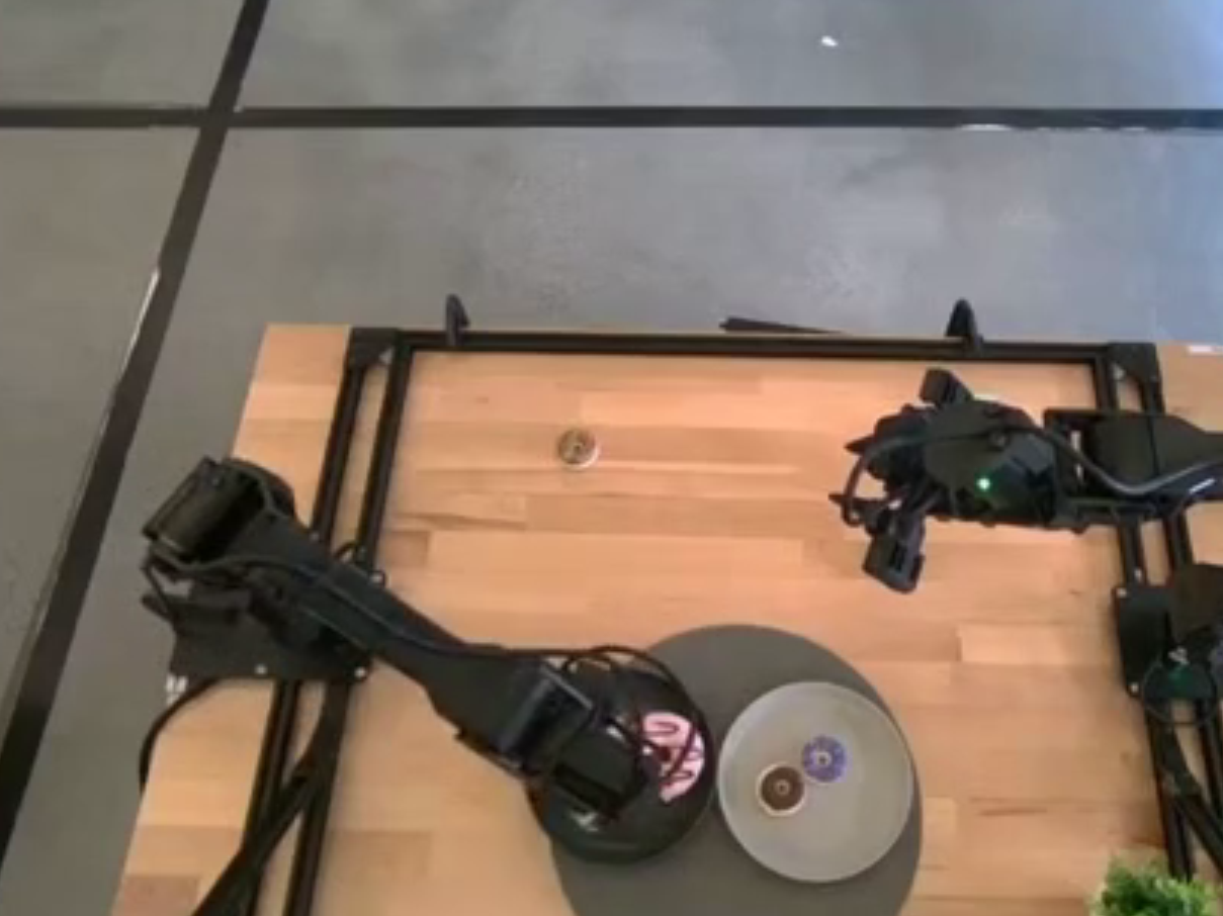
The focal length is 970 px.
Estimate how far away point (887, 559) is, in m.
0.75
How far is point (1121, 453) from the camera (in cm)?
65.9
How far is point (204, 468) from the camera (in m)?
0.68
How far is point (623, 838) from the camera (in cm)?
80.8
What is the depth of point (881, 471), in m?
0.72
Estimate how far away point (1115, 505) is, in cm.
65.4
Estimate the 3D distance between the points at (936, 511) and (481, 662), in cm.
36.5
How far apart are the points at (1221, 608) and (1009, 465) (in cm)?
38.0
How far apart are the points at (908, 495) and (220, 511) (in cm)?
49.0
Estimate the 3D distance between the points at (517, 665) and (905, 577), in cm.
30.6
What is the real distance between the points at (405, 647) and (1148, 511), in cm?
51.9
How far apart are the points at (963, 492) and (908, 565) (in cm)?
7.6
